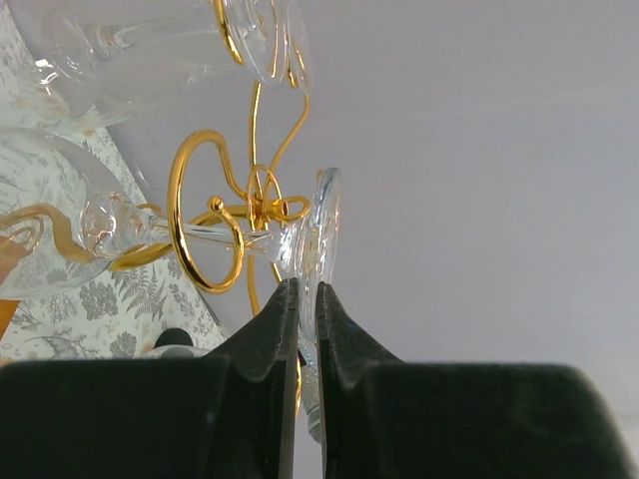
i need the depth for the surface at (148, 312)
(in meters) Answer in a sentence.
The surface at (148, 312) appears at a camera distance of 0.628 meters.
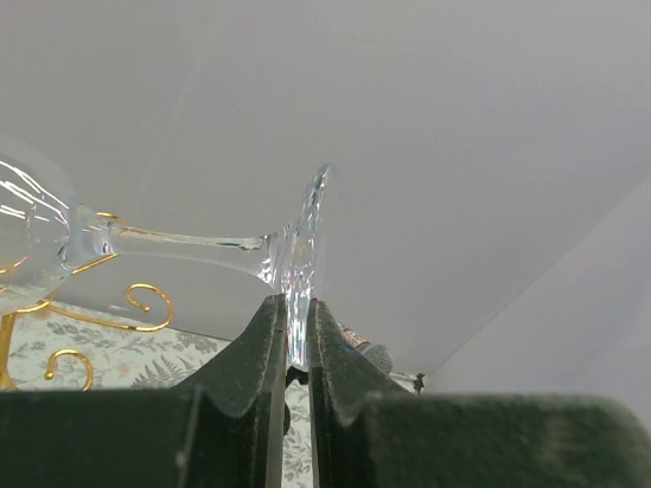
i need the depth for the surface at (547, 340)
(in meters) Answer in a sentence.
The surface at (547, 340) appears at a camera distance of 0.969 meters.
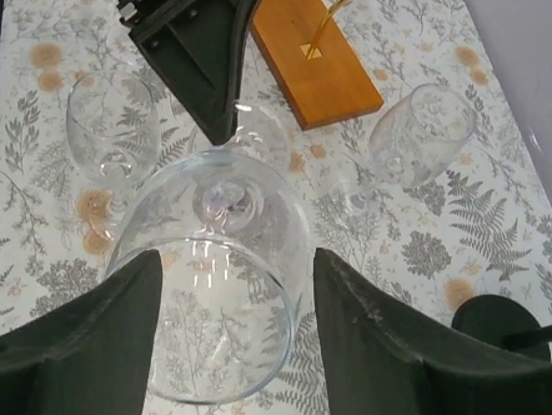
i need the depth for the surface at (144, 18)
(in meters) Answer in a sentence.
The surface at (144, 18) appears at a camera distance of 0.282 meters.
